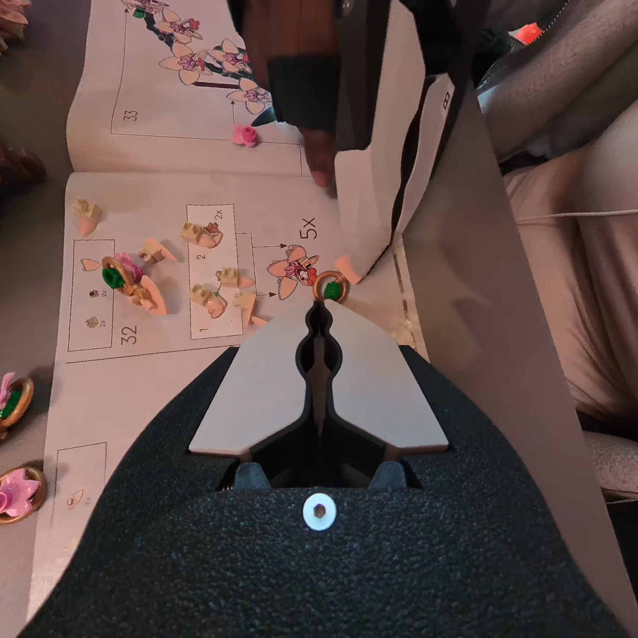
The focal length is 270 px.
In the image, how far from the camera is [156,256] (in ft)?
0.450

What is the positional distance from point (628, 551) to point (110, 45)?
0.458 m

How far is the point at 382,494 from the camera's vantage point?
0.051 meters

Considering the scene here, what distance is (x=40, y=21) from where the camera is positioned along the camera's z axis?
0.547ft

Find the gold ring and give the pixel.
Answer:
(330, 285)

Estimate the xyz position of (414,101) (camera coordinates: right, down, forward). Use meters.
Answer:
(0.037, -0.083, 0.106)

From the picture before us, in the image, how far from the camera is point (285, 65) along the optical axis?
11.3 cm

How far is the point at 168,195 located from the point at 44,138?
0.231ft

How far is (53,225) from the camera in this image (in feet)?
0.448

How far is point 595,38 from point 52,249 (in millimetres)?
344

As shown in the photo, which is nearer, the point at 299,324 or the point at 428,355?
the point at 299,324

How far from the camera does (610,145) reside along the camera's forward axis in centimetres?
18.8

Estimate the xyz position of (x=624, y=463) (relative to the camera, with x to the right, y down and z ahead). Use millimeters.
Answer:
(209, 99, 186)

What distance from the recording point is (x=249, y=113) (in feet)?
0.570

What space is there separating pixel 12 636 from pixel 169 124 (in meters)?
0.232

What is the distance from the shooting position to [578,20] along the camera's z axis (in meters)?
0.178

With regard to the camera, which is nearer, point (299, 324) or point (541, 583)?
point (541, 583)
